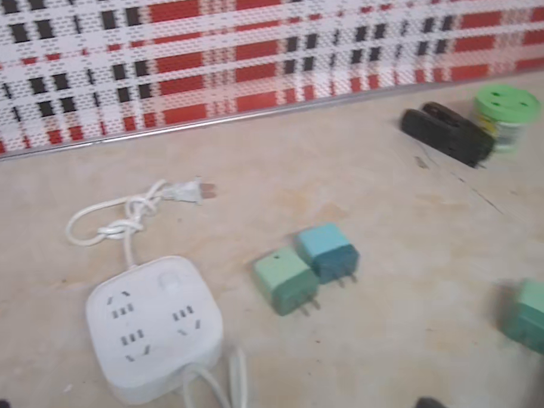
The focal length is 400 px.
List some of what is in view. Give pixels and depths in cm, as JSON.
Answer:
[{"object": "white socket block", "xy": [153, 325], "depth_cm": 30.5}]

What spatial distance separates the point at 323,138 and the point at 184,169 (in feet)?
0.63

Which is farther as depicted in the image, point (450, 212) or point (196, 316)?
point (450, 212)

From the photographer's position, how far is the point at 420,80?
0.71 meters

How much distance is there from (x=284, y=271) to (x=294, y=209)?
0.11 metres

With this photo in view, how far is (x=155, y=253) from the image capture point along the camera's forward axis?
395 mm

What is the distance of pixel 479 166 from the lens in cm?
52.0

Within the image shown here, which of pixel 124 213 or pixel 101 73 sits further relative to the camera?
pixel 101 73

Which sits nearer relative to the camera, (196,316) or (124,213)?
(196,316)

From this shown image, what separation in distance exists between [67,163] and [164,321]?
11.42 inches

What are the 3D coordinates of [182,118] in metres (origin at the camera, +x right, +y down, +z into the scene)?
(-0.144, -0.126, 0.617)

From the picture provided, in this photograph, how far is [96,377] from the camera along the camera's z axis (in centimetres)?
30.3

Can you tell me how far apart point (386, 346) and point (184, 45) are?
43.1 cm

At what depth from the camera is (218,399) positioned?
30.0 cm

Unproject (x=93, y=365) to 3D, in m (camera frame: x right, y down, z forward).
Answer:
(-0.146, 0.123, 0.309)

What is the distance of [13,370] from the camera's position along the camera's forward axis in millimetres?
300

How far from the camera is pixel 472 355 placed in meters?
0.34

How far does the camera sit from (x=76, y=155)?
501 mm
